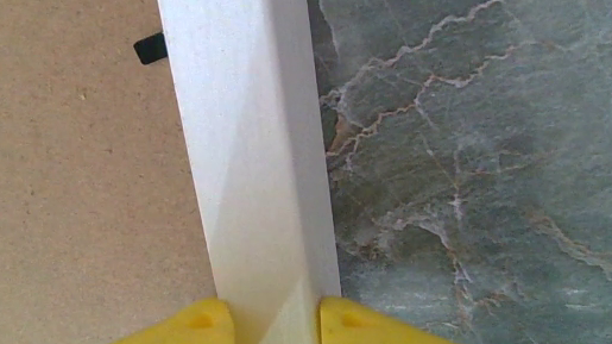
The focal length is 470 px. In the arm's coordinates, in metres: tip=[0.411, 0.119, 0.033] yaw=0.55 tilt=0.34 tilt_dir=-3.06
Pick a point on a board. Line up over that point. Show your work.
Board: pixel (30, 102)
Going straight down, the gripper lands at: (284, 321)
Offset right in the picture ~ -0.072 m
Offset up in the picture ~ 0.037 m
Picture right, in the arm's axes = (cos(yaw), sin(yaw)) = (cos(0.55), sin(0.55)) = (0.853, 0.523)
Picture up, in the arm's axes = (-sin(yaw), cos(yaw)) = (-0.523, 0.853)
Move = offset right * picture right + offset up * picture up = -0.072 * (0.853, 0.523) + 0.037 * (-0.523, 0.853) = (-0.081, -0.006) m
Goal = tip + move = (0.411, 0.119) + (-0.081, -0.006) = (0.330, 0.113) m
Length of the move = sqrt((-0.081)**2 + (-0.006)**2) = 0.081 m
Lined up already (within 0.02 m)? 0.081 >= 0.02, so no
